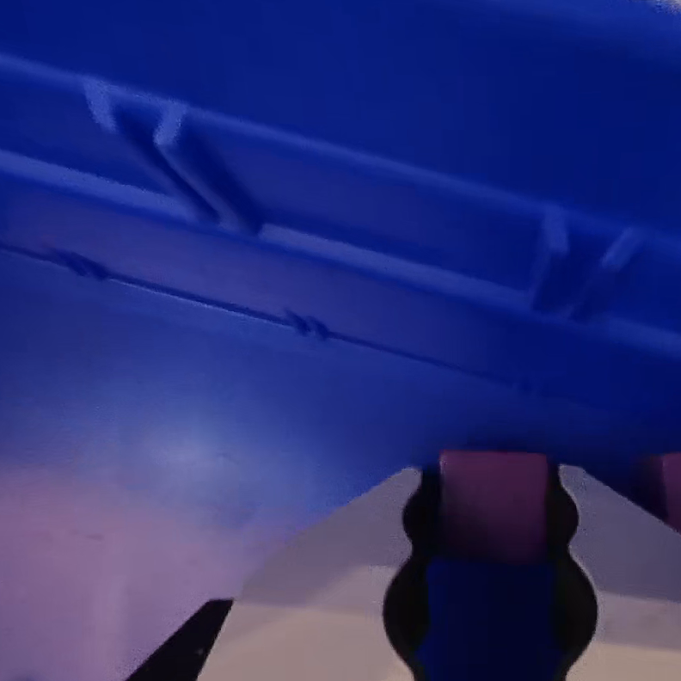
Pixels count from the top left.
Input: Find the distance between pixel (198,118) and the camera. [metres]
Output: approx. 0.080 m
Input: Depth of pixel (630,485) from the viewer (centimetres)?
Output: approx. 13.3 cm
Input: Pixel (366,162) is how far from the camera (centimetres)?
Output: approx. 7.7 cm
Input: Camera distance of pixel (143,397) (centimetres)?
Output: approx. 16.0 cm
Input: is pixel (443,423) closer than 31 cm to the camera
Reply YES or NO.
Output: YES
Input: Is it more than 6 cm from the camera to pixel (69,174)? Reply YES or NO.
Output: YES
